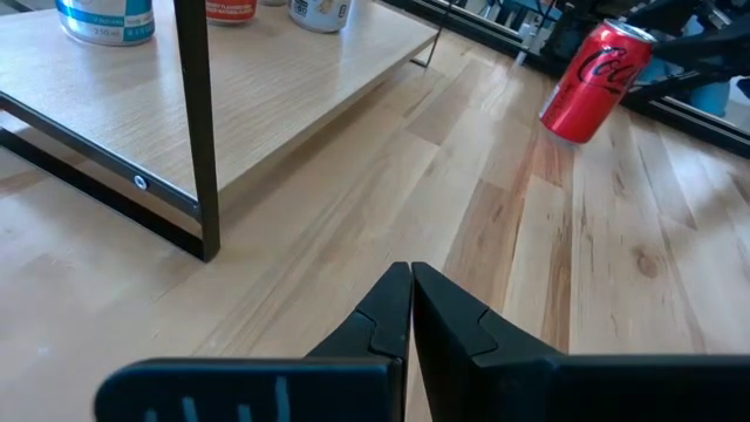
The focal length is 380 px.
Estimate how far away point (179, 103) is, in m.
0.218
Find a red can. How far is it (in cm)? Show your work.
Position in the image: (611, 60)
Endpoints: (572, 62), (621, 98)
Apparent size = √((621 - 572)² + (98 - 62)²) = 61 px
Real size ≈ 6.1 cm
Distance from the camera = focal length · real size / apparent size = 380 · 6.1 / 61 = 38.0 cm
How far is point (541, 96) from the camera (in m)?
0.537
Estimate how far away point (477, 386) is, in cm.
5.6
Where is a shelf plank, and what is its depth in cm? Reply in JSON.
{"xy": [293, 74], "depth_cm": 28.2}
